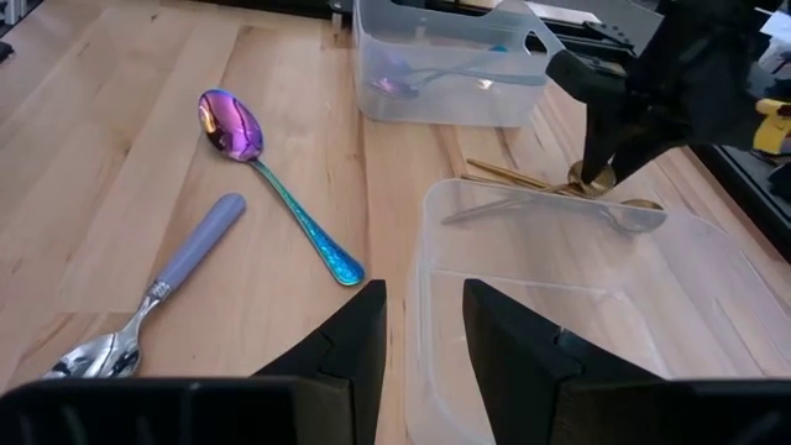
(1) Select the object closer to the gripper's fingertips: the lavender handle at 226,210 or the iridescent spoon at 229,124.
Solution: the lavender handle
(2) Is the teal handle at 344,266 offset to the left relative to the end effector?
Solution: yes
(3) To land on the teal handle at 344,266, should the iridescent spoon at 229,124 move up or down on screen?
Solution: down
